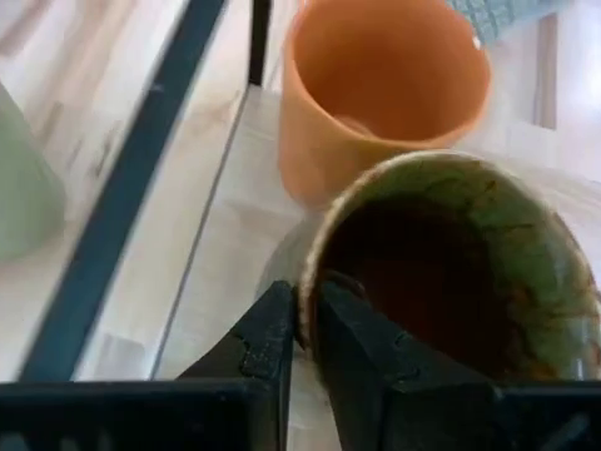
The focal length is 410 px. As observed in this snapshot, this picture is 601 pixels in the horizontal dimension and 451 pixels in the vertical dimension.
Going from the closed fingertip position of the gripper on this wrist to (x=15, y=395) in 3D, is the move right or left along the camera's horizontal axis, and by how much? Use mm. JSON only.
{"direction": "left", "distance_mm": 26}

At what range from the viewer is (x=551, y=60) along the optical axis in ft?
1.106

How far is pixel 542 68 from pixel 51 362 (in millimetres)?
409

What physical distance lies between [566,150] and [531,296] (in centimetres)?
21.4

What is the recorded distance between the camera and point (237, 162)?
23.9 cm

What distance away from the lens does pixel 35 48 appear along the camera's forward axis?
0.978 ft

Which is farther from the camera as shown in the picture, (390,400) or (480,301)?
(480,301)

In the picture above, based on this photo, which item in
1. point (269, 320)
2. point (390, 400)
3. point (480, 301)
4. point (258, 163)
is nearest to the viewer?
point (390, 400)

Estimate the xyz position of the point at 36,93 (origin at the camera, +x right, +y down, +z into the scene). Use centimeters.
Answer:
(-19.8, -9.9, 28.7)

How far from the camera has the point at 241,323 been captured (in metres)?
0.077

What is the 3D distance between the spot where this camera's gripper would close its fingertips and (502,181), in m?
0.070

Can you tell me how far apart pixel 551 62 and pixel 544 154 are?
93 millimetres

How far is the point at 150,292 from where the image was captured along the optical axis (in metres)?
0.256

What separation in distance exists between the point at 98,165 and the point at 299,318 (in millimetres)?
245

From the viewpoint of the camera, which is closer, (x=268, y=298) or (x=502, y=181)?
(x=268, y=298)

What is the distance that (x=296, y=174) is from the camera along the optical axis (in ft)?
0.685

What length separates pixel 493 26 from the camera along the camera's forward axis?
331 millimetres

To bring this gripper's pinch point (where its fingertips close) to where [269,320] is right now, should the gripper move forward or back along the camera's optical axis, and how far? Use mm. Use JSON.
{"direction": "back", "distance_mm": 31}

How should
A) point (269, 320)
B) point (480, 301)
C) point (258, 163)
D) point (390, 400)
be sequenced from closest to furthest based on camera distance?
point (390, 400), point (269, 320), point (480, 301), point (258, 163)

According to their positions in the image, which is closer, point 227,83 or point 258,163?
point 258,163

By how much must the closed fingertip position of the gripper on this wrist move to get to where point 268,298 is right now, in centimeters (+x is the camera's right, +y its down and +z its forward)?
(-0.8, -0.3, -1.8)

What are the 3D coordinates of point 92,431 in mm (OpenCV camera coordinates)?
(-19, 19, 35)

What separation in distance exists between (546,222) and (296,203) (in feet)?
0.432

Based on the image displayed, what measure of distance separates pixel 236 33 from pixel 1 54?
18.2 cm

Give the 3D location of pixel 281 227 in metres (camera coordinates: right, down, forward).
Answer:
(-0.012, 0.001, 0.229)

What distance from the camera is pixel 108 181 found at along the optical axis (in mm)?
277

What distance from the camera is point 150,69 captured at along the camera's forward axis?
307 mm
